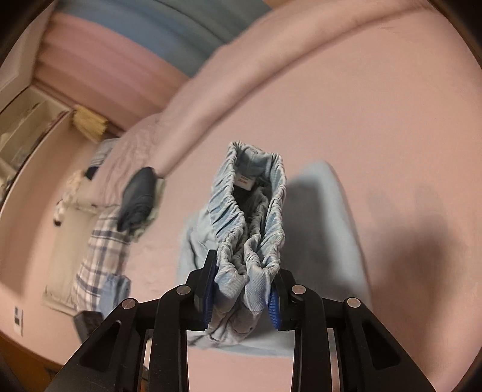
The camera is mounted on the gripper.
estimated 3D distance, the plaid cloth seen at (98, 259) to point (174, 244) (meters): 0.527
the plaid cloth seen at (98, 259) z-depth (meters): 0.587
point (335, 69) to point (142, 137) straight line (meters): 1.073
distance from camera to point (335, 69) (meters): 0.228
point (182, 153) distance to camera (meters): 0.568
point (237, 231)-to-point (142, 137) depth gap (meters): 0.872
